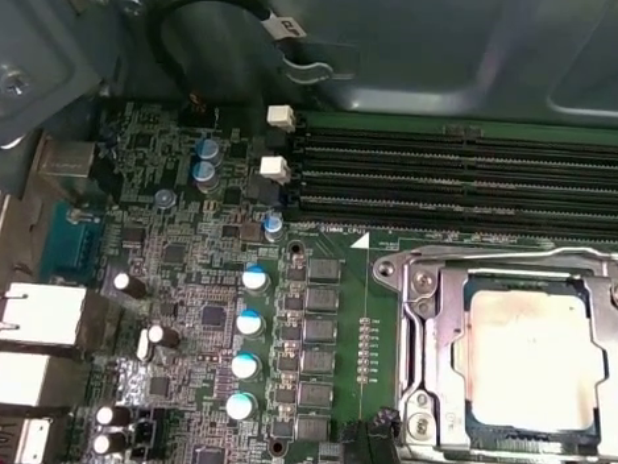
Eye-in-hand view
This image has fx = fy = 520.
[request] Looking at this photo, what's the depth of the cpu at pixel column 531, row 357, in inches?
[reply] Approx. 6.5 in.
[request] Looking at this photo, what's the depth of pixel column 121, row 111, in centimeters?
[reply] Approx. 21.0 cm.
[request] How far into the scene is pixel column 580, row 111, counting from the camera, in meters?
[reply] Approx. 0.193 m.
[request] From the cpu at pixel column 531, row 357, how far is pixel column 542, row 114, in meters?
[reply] Approx. 0.093 m.
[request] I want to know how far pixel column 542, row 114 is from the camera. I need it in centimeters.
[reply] Approx. 19.6 cm.
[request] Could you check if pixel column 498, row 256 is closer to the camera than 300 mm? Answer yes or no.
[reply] Yes.
